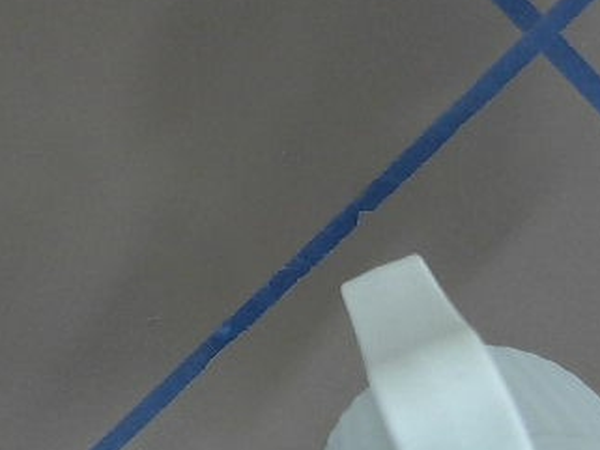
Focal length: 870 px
the surface at column 253, row 36 distance from the surface at column 511, row 219 (inches) = 5
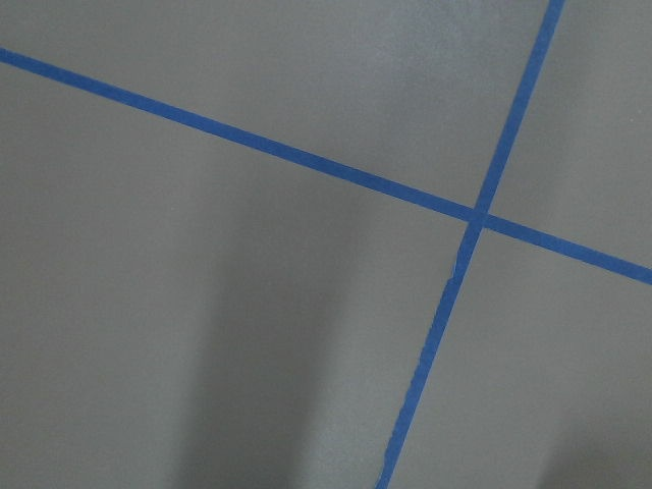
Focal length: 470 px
the surface at column 476, row 313 distance from the surface at column 25, row 408 (inches) = 13
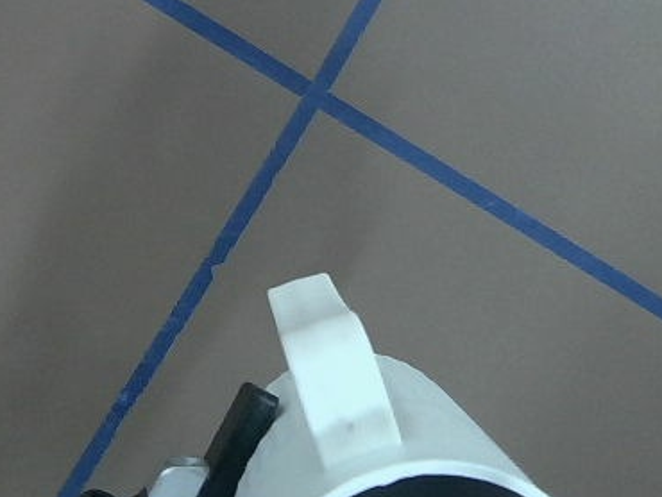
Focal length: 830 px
the surface at column 371, row 40 distance from the surface at column 110, row 465 (inches) = 10
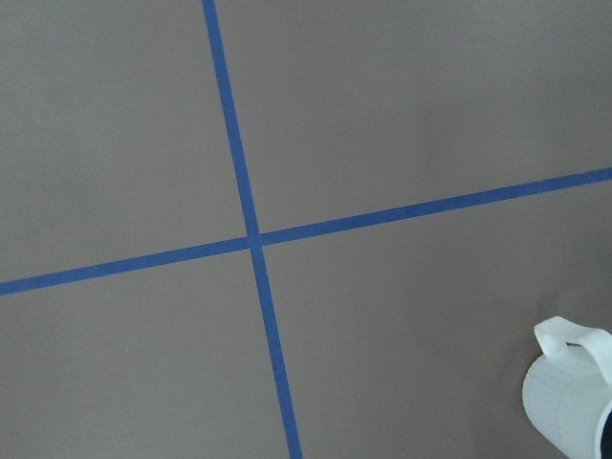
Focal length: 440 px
the surface at column 160, row 415 distance from the surface at column 209, row 33 (inches) = 12
